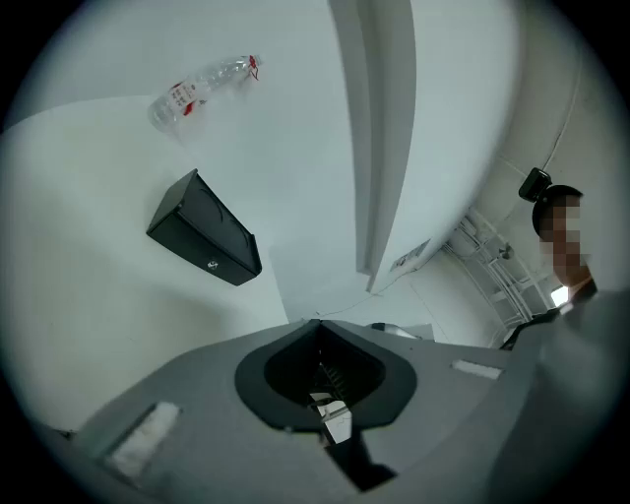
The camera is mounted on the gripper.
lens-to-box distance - 205 mm
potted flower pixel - potted flower not visible
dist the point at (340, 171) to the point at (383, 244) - 650 mm
